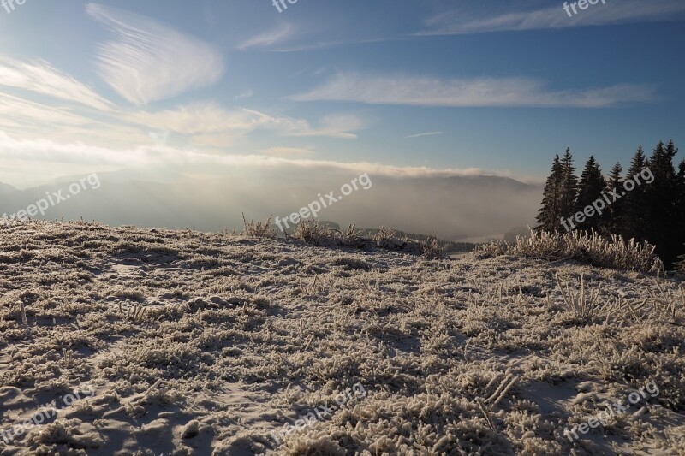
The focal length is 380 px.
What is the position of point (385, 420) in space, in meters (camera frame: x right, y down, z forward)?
(0.43, 1.90, 3.77)

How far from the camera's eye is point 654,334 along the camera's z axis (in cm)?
522

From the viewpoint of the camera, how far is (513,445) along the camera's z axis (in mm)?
3508

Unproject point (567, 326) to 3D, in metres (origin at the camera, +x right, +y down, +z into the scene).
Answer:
(3.69, 1.62, 6.27)

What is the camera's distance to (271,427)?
12.5 ft

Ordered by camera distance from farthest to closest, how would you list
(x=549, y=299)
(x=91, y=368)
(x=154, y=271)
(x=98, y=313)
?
1. (x=154, y=271)
2. (x=549, y=299)
3. (x=98, y=313)
4. (x=91, y=368)

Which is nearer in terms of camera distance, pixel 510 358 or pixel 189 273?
pixel 510 358

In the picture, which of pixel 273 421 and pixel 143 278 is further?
pixel 143 278

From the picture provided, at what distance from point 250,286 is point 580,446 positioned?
6.62 meters

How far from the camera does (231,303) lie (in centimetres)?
734

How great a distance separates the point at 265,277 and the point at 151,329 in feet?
12.0

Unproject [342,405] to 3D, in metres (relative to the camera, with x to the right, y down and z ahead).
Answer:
(0.00, 1.92, 4.13)

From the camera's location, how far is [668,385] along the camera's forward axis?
4.24 m

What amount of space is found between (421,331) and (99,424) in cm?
436

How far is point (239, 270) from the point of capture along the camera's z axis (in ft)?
32.4

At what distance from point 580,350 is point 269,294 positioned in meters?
5.64

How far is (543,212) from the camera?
1629 inches

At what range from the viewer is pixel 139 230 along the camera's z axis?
46.5ft

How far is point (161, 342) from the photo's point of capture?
544 centimetres

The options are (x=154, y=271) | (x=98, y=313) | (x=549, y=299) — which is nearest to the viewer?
(x=98, y=313)

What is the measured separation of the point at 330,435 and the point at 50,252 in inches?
377

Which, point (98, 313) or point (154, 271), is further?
point (154, 271)

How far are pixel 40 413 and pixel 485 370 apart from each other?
485 cm
